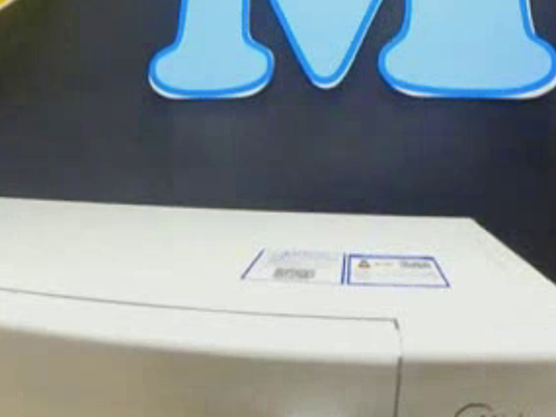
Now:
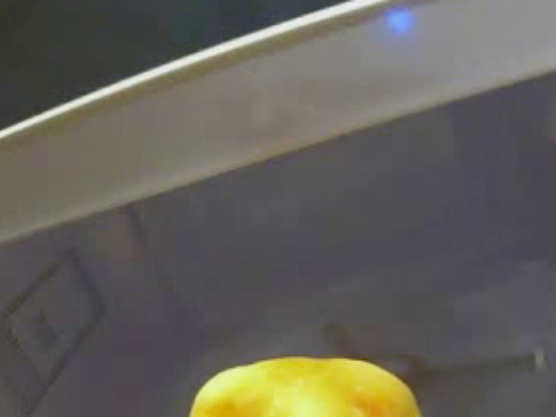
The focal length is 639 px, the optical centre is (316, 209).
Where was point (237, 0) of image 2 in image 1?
[155, 158]
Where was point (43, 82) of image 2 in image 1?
out of view
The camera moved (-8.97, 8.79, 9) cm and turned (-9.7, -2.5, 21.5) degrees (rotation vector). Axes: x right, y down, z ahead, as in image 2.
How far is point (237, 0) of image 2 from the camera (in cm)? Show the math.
In image 1: (155, 158)
Lens distortion: too large to triangulate
Estimated depth ≈ 45.6 cm
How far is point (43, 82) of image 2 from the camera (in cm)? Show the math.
In image 1: out of view, so can't triangulate
Estimated depth ≈ 48.9 cm
